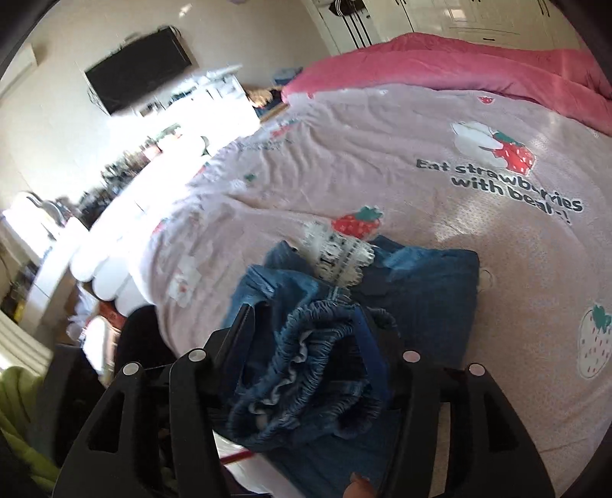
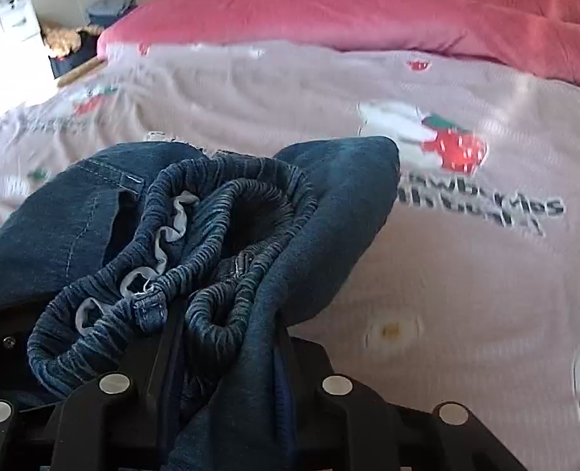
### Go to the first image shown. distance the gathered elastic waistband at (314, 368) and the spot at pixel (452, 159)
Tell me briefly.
Around 31.8 cm.

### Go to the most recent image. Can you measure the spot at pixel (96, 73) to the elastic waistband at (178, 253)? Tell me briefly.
About 88.3 cm, straight-line.

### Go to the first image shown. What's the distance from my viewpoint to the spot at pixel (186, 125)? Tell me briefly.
Somewhere near 128.4 cm.

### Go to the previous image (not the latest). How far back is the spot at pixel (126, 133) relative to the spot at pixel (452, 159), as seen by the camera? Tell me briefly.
Close to 88.2 cm.

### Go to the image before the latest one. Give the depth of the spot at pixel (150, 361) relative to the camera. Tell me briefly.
Looks like 28.6 cm.

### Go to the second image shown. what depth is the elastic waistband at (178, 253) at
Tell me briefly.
12.2 cm, roughly.

